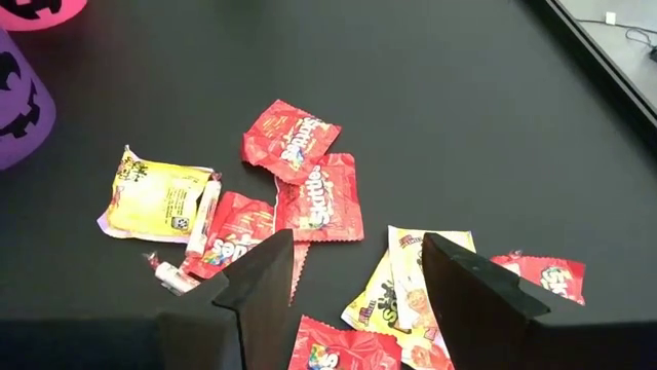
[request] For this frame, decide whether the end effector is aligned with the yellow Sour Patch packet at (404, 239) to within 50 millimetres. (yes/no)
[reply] no
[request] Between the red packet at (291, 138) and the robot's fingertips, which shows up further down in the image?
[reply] the robot's fingertips
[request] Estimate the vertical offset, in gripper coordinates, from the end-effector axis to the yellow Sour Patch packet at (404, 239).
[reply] down: 78 millimetres
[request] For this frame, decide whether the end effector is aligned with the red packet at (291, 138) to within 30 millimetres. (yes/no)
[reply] no
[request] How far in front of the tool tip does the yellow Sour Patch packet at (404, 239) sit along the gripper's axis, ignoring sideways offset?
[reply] 139 millimetres
